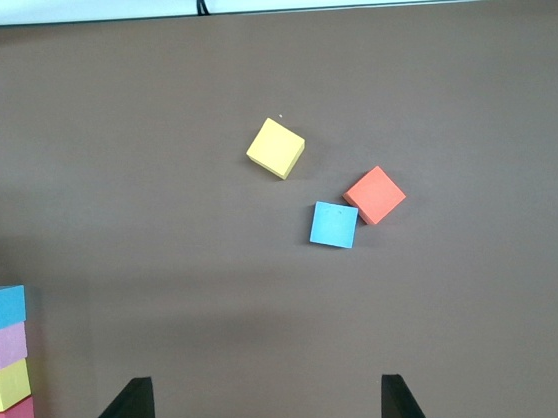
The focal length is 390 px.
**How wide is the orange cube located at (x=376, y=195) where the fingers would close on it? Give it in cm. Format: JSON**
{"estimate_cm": 6.2}

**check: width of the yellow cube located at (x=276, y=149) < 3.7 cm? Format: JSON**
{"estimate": false}

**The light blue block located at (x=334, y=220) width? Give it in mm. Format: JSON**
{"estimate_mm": 59}

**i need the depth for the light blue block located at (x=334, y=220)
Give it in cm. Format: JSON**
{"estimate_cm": 55.5}

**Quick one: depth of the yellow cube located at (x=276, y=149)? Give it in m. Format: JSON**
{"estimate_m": 0.549}

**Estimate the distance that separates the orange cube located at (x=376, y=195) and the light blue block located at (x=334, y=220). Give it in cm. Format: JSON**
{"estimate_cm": 6.9}

